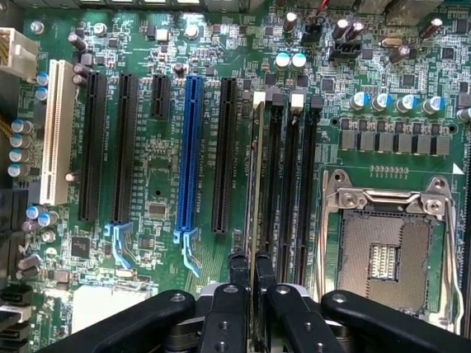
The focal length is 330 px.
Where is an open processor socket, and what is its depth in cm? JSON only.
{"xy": [384, 251], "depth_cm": 18.7}
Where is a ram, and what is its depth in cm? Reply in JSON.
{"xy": [252, 185], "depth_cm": 19.0}
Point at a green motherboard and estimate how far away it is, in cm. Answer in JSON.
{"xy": [157, 177], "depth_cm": 20.0}
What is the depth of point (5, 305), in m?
0.203
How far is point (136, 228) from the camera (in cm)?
20.1
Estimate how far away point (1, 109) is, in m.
0.196
